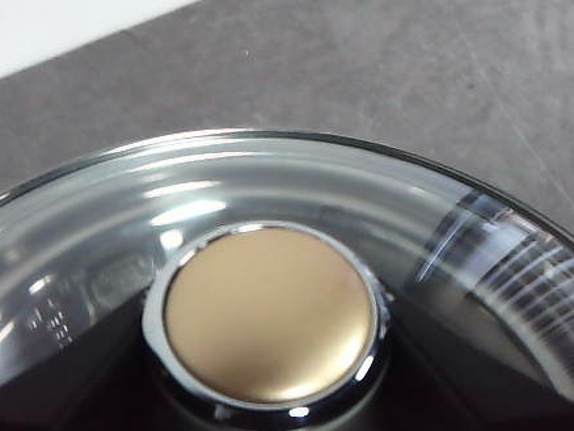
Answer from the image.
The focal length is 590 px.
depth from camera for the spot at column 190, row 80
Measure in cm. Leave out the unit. 53.3
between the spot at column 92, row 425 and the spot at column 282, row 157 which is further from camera spot at column 282, row 157
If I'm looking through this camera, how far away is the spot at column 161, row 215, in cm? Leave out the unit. 18.1
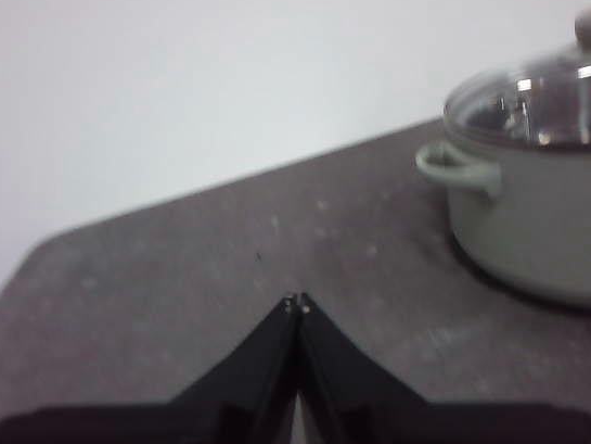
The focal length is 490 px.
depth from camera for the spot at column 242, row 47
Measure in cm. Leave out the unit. 74.0
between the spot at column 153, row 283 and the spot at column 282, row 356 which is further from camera spot at column 153, row 283
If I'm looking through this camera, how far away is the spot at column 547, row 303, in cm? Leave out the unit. 38.1
